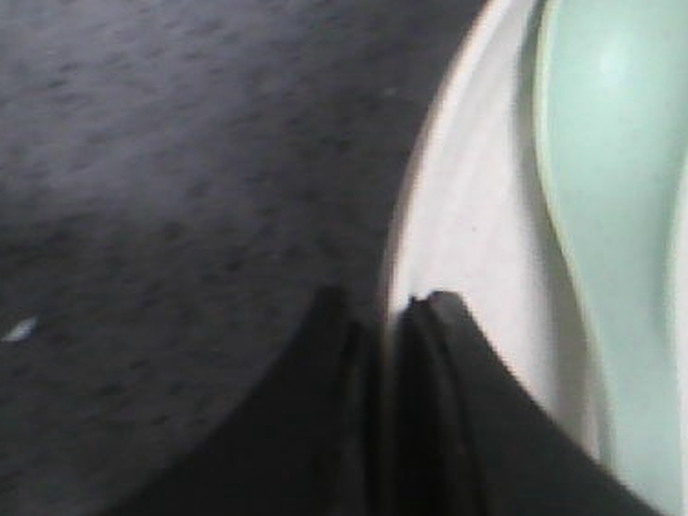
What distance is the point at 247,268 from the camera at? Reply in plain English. Relative to the camera, the point at 247,268 sits at a depth of 18.2 centimeters.
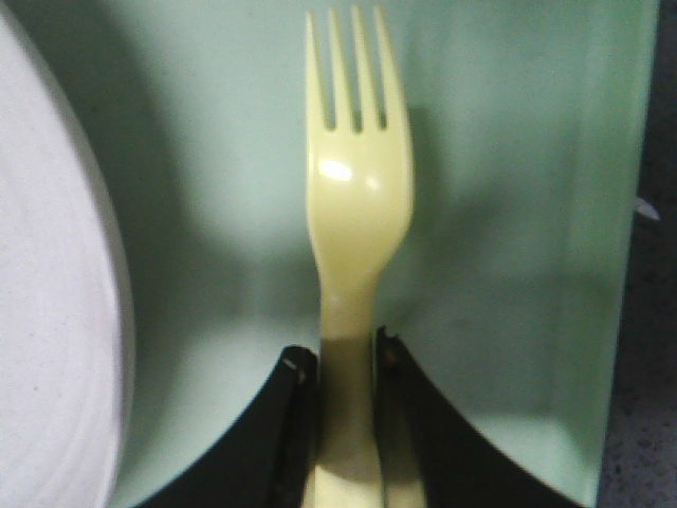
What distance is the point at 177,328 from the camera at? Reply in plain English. Relative to the camera, the point at 177,328 sits at a depth of 14.6 centimeters.
